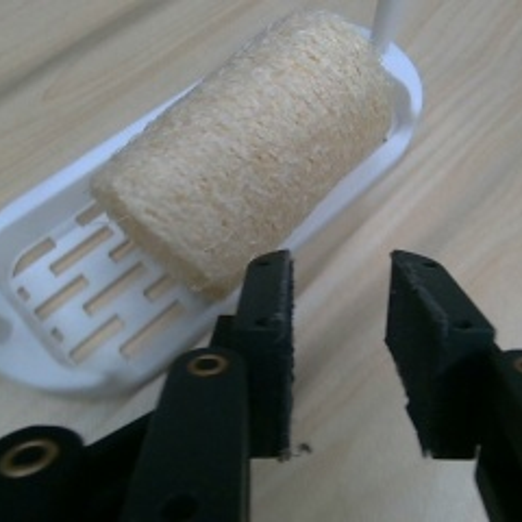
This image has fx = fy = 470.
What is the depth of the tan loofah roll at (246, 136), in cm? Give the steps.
Actual size: about 4.4 cm
Edges: (198, 86), (312, 206)
Apparent size = sqrt((312 - 198)^2 + (206 - 86)^2) = 166 px
Depth = focal length * actual size / apparent size = 470 * 4.4 / 166 = 12.5 cm
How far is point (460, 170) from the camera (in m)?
0.173
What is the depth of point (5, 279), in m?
0.142
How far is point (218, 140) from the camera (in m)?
0.116
